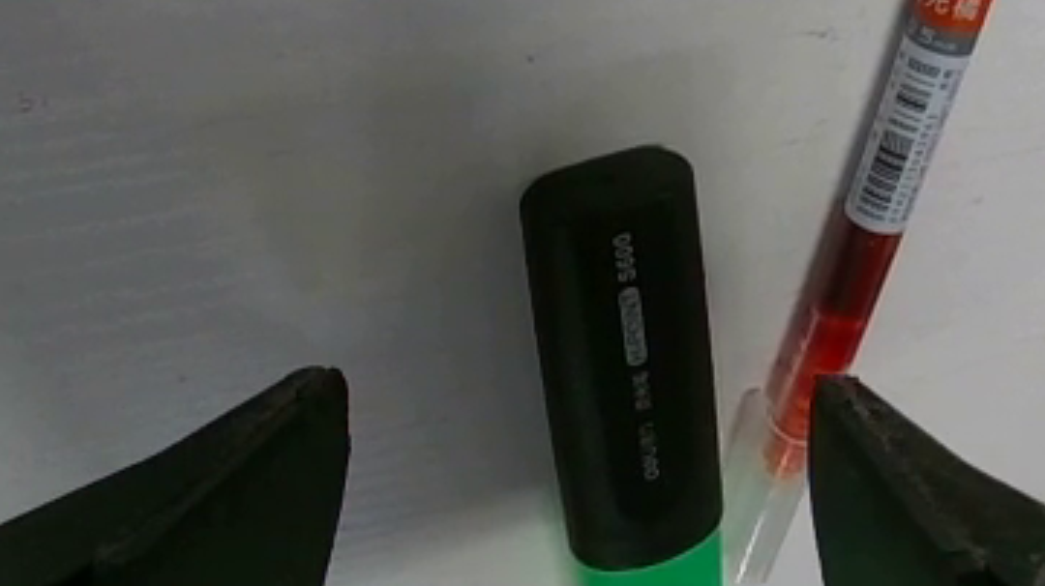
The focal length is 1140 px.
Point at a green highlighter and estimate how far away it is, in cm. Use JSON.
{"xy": [613, 221], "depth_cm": 15.0}
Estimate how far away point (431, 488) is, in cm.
18.4
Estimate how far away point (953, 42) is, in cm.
15.3
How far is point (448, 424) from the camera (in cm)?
17.7
